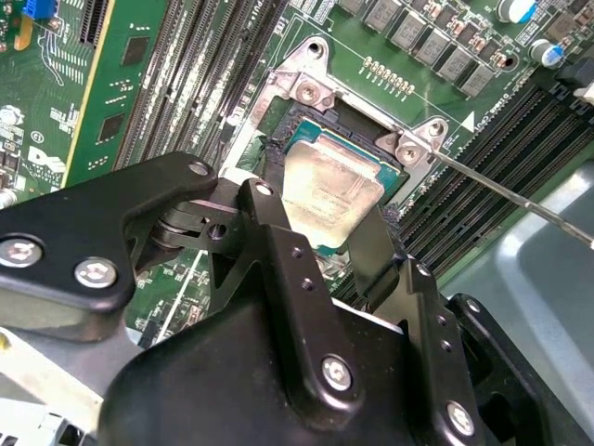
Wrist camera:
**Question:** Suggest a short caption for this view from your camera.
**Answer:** Black gripper at a motherboard's processor socket

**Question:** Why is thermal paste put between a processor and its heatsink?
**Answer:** It fills tiny air gaps so that heat passes more easily from the processor to the heatsink.

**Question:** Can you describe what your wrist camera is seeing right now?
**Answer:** My black gripper is reaching over a green circuit board, with its fingers around a processor that has a worn, silvery metal top. The processor sits at a metal-framed socket, with long, dark memory slots on either side. A smooth grey surface is visible at the right, beyond the edge of the board.

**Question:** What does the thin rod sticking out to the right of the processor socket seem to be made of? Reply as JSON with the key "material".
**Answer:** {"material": "metal"}

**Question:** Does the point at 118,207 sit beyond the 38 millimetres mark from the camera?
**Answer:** Yep.

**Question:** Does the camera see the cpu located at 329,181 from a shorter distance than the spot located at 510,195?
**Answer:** Nope.

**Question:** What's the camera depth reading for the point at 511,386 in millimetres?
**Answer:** About 92 millimetres.

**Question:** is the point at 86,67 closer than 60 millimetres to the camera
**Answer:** Nope.

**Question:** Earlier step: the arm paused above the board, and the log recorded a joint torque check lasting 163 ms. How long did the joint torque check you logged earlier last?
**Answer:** 163 ms

